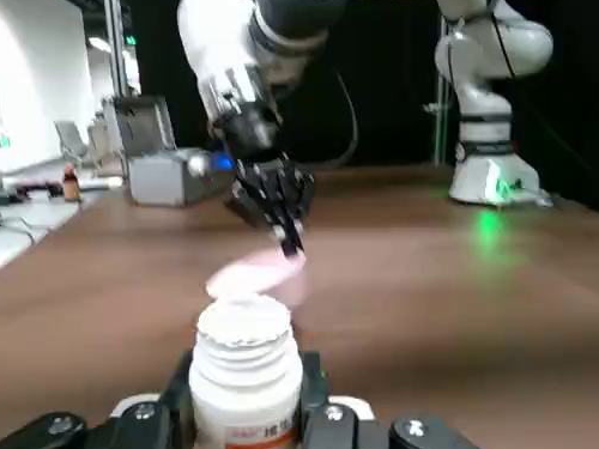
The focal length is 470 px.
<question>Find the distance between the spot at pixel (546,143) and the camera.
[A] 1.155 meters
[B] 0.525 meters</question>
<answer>A</answer>
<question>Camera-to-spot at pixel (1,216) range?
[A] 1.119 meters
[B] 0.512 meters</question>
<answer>A</answer>
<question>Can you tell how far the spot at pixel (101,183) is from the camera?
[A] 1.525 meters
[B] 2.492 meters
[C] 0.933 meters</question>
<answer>A</answer>
